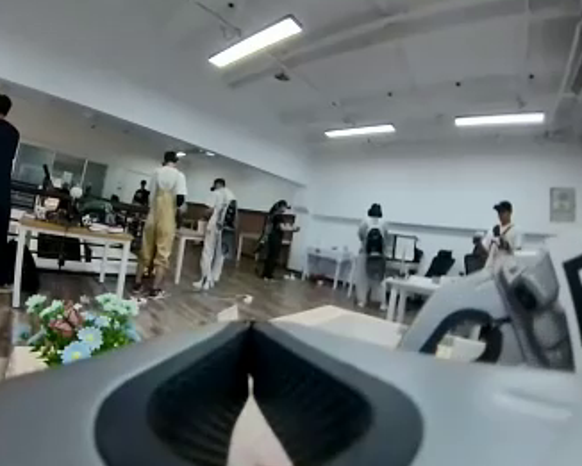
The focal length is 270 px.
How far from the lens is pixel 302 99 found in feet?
14.31

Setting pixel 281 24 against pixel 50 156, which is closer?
pixel 281 24

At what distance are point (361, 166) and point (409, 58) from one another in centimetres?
263.3

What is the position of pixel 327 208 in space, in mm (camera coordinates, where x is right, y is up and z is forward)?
(788, 524, 5791)

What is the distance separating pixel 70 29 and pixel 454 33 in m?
4.63

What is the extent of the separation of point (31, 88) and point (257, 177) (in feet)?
14.88

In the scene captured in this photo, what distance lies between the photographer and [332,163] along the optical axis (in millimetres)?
5750

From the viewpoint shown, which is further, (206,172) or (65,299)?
(206,172)

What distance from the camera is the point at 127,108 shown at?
284.3 centimetres

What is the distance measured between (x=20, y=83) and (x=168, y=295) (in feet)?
10.00

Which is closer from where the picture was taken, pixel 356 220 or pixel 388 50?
pixel 388 50

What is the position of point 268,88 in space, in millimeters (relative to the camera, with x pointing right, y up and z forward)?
(-321, 2437, 4113)

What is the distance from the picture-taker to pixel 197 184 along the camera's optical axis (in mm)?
5527

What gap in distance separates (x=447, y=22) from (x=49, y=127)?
6.97 metres

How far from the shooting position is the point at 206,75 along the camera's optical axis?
3.67 meters

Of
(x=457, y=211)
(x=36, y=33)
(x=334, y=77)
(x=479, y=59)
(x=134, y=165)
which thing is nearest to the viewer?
(x=36, y=33)

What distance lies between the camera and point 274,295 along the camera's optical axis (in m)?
4.00

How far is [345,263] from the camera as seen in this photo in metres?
5.52

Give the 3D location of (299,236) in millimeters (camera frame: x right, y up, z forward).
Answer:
(182, -83, 6061)

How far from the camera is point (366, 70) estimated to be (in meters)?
3.36

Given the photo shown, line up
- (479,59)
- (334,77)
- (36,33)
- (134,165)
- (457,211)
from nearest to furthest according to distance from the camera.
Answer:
1. (36,33)
2. (479,59)
3. (334,77)
4. (457,211)
5. (134,165)

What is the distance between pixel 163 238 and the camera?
9.079ft

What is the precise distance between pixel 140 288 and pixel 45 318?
286.4cm
